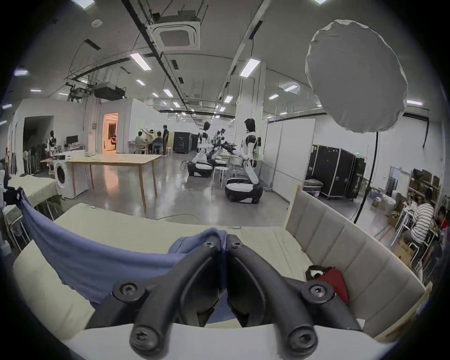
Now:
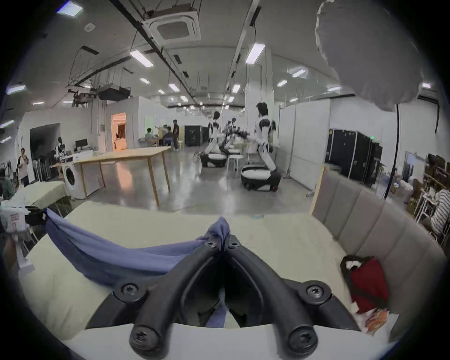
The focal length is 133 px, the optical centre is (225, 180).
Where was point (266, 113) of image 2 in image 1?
[253, 129]
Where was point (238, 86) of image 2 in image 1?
[231, 97]
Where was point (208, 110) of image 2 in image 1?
[199, 117]
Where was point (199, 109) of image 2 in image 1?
[190, 115]
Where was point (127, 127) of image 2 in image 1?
[118, 128]
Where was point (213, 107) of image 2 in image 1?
[204, 115]
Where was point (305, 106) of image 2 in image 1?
[292, 123]
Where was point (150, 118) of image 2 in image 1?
[141, 121]
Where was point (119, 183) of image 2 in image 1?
[105, 185]
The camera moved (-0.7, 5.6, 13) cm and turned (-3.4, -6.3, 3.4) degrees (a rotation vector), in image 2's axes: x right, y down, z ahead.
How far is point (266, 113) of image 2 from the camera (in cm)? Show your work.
In image 1: (253, 129)
Lens distortion: too large to triangulate
Depth ≈ 199.1 cm
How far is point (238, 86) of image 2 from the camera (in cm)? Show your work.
In image 1: (231, 97)
Lens distortion: too large to triangulate
Depth ≈ 542.5 cm
